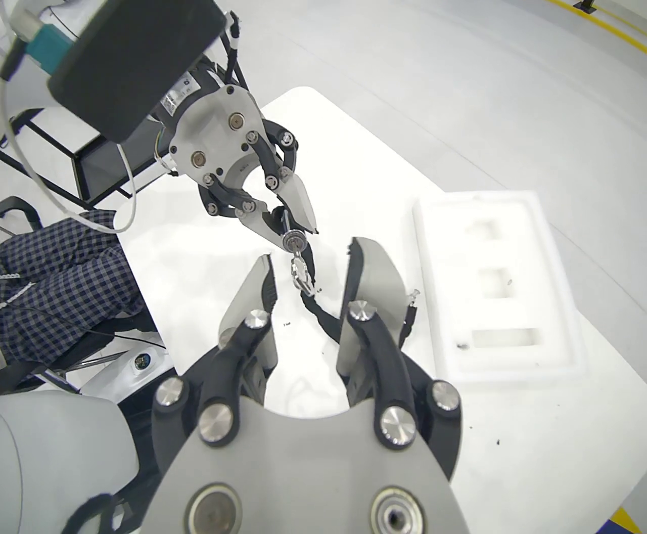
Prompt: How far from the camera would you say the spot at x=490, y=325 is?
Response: Looks like 35.3 centimetres.

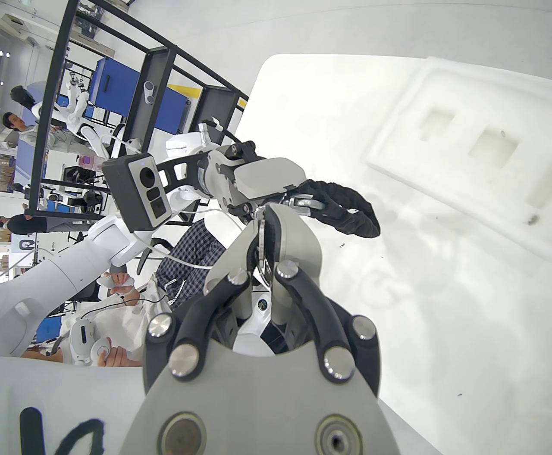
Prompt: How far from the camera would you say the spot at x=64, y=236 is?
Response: Looks like 402.0 centimetres.

